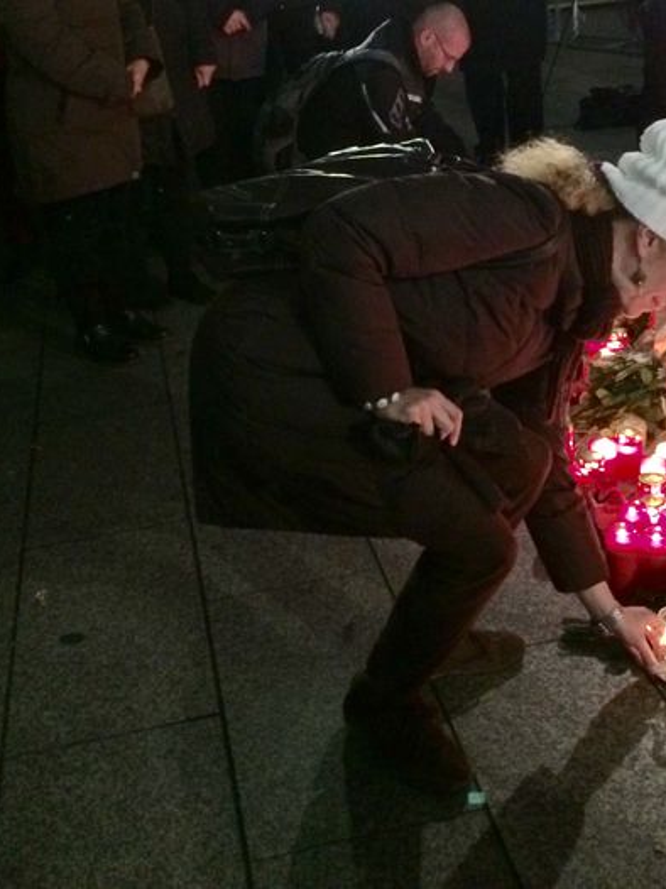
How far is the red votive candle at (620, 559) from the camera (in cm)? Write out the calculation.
Edges: (620, 521), (626, 598)
Real size ≈ 21.0 cm
Apparent size = sqrt((626 - 620)^2 + (598 - 521)^2) = 77 px
Focal length ≈ 1250 px
Depth = focal length * real size / apparent size = 1250 * 21.0 / 77 = 340.9 cm
